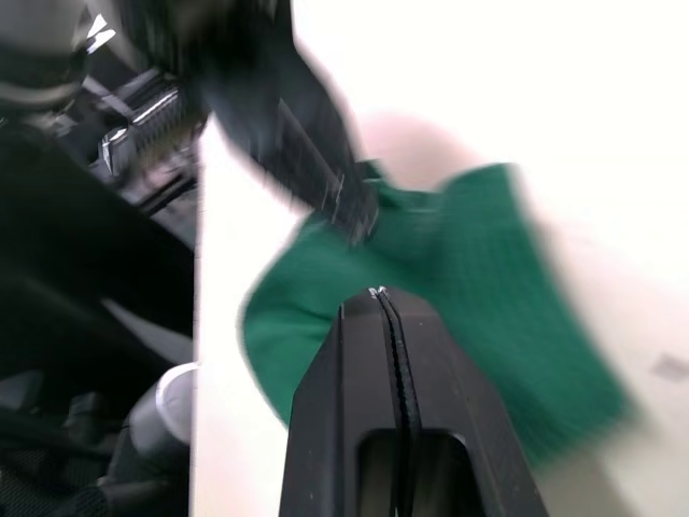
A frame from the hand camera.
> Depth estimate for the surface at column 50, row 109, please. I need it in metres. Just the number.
0.229
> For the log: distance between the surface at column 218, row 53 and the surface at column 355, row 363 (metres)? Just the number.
0.101
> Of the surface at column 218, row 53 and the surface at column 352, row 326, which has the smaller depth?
surface at column 352, row 326
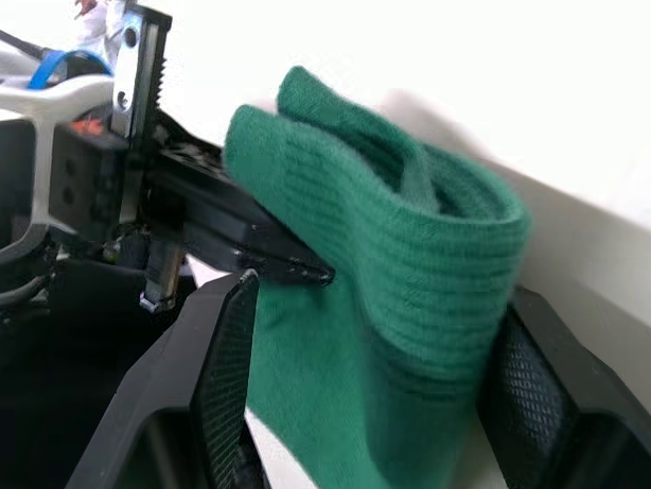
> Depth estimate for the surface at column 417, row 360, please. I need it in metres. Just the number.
0.073
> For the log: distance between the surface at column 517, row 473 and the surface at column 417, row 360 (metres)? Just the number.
0.024
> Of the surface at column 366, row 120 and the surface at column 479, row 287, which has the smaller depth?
surface at column 479, row 287
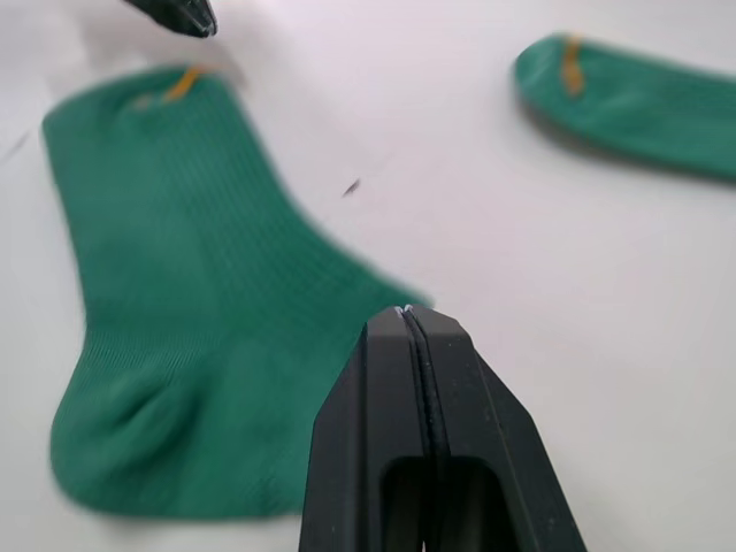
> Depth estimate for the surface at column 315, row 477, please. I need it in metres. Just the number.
0.058
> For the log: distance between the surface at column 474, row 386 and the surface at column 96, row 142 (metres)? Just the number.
0.194
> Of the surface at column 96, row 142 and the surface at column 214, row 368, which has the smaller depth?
surface at column 214, row 368
